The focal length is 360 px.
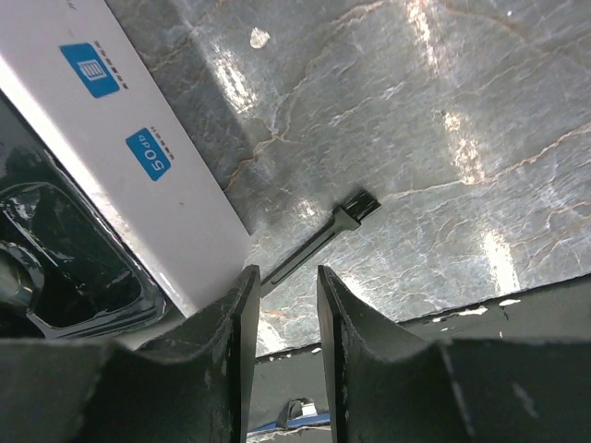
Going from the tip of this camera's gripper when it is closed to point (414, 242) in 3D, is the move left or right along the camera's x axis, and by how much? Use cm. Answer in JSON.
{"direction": "right", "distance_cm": 5.7}

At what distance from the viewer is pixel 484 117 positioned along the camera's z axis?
0.133 m

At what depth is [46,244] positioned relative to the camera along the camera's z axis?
133mm

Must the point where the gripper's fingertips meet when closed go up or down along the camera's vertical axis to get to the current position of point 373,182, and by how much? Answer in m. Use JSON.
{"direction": "up", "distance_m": 0.038}

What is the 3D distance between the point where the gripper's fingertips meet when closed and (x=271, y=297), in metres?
0.049

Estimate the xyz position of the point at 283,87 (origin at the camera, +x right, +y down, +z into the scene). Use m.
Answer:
(-0.004, -0.051, 0.136)

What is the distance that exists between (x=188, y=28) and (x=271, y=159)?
0.057m

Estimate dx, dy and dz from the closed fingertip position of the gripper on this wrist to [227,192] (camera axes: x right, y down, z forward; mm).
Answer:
(-28, -34, 13)

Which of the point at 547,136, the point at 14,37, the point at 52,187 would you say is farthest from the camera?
the point at 547,136

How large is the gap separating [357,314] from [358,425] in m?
0.029

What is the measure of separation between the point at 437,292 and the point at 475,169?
0.213 ft

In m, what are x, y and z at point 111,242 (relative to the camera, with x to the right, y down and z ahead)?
(-0.057, 0.006, 0.112)

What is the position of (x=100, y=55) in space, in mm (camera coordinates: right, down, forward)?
(-61, -52, 112)

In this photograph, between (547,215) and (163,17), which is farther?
(547,215)

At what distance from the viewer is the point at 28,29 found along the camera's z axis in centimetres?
8.9

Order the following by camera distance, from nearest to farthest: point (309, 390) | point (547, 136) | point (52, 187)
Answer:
point (52, 187)
point (547, 136)
point (309, 390)

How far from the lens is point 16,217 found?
0.412ft

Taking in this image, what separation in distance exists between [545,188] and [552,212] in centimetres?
1.2

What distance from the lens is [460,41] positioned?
12.1 centimetres

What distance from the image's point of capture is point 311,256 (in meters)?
0.174

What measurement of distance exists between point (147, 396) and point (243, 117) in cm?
11.8

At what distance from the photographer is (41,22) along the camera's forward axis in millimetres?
94

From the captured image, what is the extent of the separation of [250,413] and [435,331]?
14.1 centimetres

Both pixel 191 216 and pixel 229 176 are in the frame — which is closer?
pixel 191 216

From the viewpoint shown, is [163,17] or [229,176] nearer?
[163,17]

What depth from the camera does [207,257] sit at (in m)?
0.131

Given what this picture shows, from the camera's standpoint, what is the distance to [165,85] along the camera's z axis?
140 millimetres
